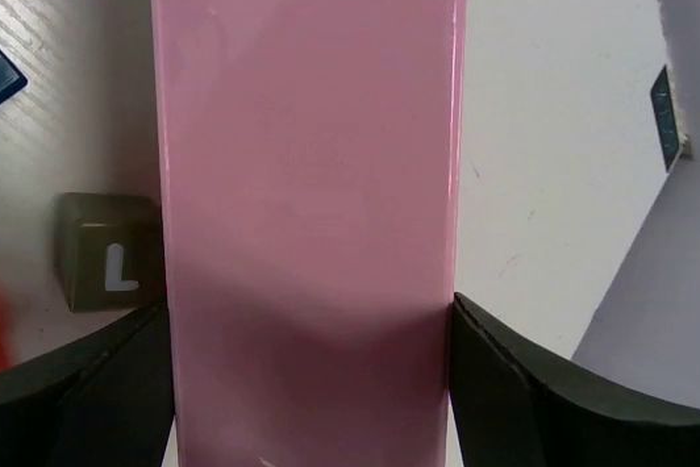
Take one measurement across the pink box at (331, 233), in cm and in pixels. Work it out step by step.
Physical span ≈ 6.8 cm
Edges: (165, 233), (454, 233)
Span in pixels = 454 - 165 = 289 px
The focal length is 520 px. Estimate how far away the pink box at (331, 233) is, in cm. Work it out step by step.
Depth = focal length × physical span / span in pixels = 520 × 6.8 / 289 = 12.2 cm
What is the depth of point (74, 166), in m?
0.17
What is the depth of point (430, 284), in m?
0.13
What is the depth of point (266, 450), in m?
0.13
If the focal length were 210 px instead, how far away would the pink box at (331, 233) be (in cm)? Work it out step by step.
Depth = focal length × physical span / span in pixels = 210 × 6.8 / 289 = 4.9 cm
